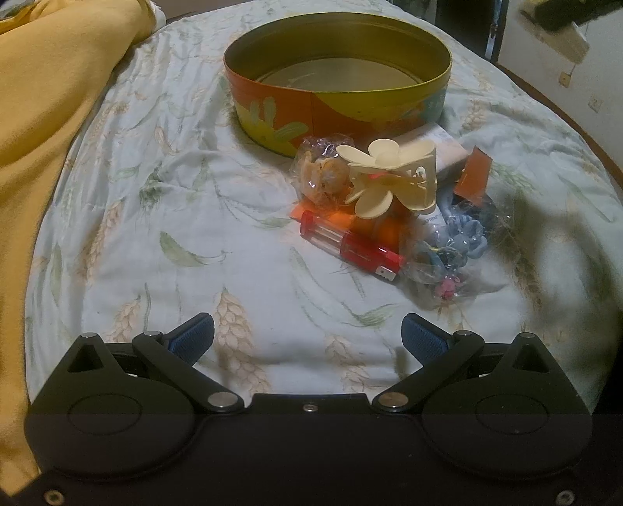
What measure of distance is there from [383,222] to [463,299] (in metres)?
0.08

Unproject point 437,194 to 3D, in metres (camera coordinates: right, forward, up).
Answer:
(0.105, 0.221, 0.043)

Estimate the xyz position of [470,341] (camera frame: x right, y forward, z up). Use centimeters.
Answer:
(5.5, 8.5, -3.3)

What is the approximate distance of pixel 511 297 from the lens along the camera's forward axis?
0.18m

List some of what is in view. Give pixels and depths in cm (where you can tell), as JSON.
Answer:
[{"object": "floral bedspread", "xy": [156, 218], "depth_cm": 24.2}, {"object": "red tube", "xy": [351, 245], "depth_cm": 21.1}, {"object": "orange sachet", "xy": [475, 175], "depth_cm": 22.8}, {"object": "hair clip", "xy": [389, 179], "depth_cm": 17.9}, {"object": "round tin", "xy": [339, 109], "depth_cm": 22.2}, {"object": "yellow blanket", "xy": [51, 117]}]

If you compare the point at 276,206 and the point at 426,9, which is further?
the point at 426,9

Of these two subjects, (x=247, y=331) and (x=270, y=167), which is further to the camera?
(x=270, y=167)

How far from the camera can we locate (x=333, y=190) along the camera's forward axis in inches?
8.75

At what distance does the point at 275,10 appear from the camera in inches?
22.62

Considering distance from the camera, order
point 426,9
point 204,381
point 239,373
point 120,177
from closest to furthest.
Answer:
1. point 204,381
2. point 239,373
3. point 120,177
4. point 426,9

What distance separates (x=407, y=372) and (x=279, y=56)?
17.20 inches

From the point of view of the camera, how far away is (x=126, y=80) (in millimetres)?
419

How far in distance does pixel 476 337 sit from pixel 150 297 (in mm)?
214

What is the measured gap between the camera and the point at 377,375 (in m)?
0.17

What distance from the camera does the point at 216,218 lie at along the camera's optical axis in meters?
0.24

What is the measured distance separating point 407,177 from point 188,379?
0.536 ft

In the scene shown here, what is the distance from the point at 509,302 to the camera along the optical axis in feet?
0.59

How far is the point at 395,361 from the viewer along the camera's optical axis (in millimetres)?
169
